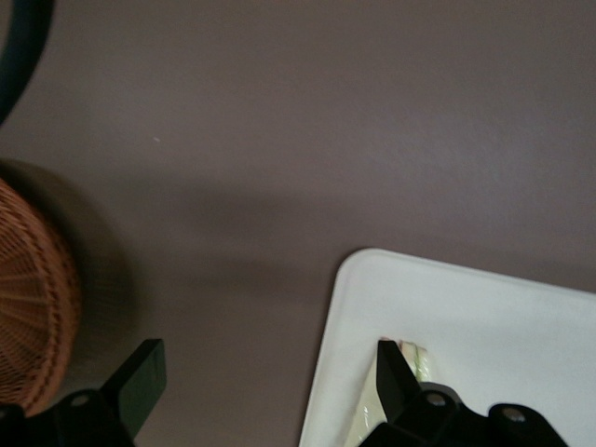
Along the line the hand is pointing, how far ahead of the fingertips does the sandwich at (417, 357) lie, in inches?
6.5
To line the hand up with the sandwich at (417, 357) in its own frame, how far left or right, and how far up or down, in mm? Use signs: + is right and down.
(+125, +99)
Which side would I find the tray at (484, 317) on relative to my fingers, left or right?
right
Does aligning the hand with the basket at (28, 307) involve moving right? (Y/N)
N
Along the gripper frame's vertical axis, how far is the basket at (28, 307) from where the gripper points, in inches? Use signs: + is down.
+2.4
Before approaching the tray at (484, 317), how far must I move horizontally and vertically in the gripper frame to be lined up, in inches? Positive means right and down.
(+7.3, +2.3)
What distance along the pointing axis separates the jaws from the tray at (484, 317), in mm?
163
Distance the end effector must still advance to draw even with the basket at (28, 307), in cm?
19.3
